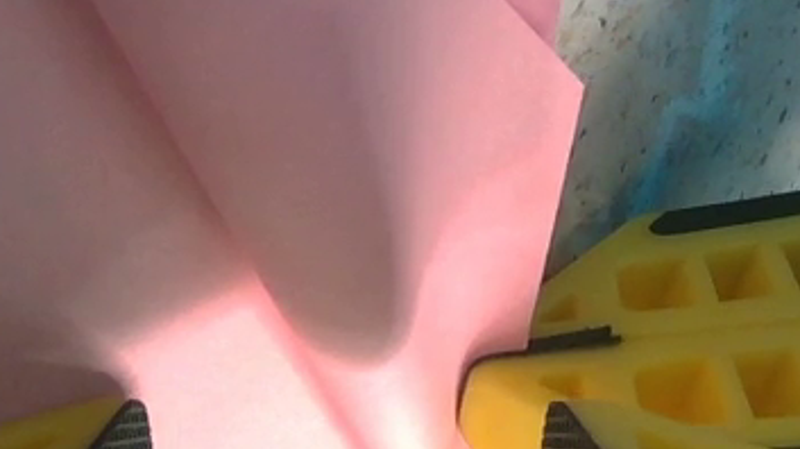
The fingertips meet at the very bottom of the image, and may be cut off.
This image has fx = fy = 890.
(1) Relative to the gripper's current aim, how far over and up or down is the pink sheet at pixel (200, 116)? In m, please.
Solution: 0.01 m left, 0.04 m up
